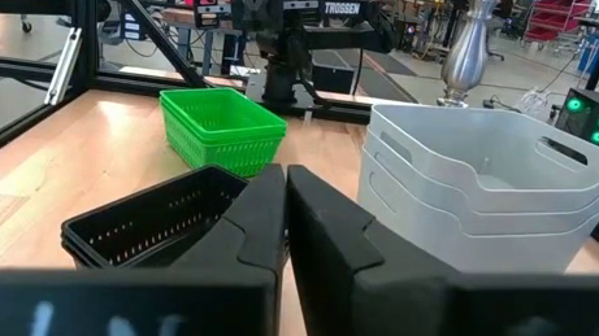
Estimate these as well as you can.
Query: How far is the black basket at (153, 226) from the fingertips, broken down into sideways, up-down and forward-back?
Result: 0.088 m to the left, 0.152 m down and 0.204 m forward.
